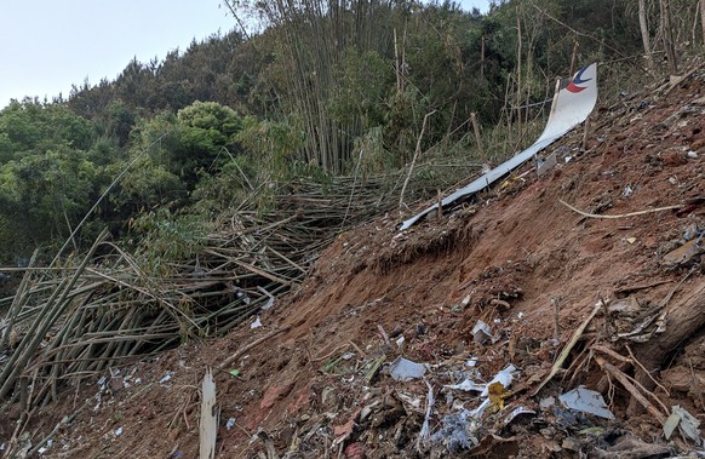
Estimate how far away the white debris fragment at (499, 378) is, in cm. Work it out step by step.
Endpoints: (482, 396), (513, 365)
Actual span ~ 12.6 cm
Apparent span = sqrt((513 - 482)**2 + (396 - 365)**2) = 44 px
Focal length ~ 580 px
Distance = focal length * actual span / apparent span = 580 * 12.6 / 44 = 166.1 cm
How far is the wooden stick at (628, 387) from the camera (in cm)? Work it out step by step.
Endpoints: (596, 356), (665, 421)
Actual span ~ 23.0 cm
Apparent span = sqrt((665 - 596)**2 + (421 - 356)**2) = 95 px
Distance = focal length * actual span / apparent span = 580 * 23.0 / 95 = 140.4 cm
